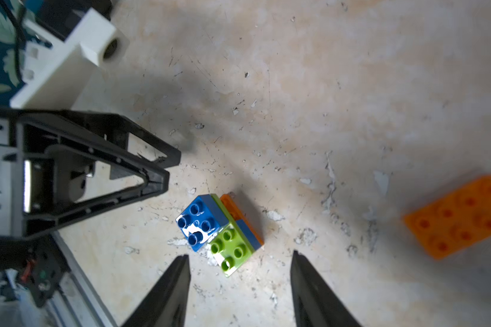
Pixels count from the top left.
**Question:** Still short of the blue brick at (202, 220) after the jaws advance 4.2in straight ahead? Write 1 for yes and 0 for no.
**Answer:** 0

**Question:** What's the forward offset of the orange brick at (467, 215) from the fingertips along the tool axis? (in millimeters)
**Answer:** 45mm

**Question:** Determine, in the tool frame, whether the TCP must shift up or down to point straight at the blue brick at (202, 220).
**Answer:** down

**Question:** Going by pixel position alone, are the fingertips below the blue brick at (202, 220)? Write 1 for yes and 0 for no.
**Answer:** 1

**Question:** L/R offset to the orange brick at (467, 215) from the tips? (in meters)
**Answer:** 0.163m right

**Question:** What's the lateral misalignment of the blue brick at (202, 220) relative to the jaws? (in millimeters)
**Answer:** 26mm left

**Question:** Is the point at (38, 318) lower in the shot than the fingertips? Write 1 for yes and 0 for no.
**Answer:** 1

